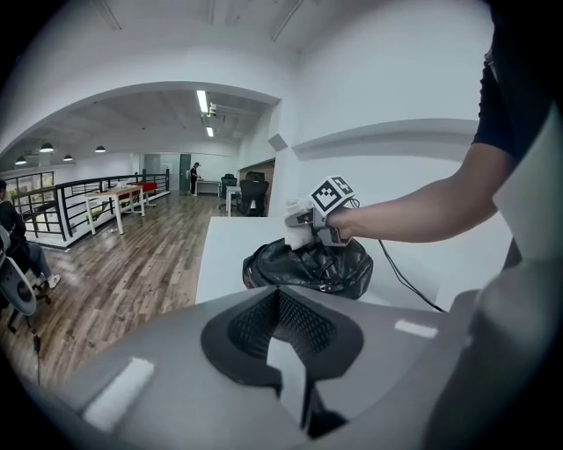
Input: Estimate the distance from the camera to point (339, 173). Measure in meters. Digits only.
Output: 1.07
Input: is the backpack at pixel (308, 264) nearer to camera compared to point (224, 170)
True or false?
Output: true
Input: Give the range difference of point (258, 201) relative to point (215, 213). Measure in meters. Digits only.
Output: -1.07
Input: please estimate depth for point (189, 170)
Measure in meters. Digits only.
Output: 4.86
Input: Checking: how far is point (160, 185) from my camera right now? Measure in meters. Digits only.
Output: 4.44
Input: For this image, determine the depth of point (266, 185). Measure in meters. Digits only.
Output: 2.38
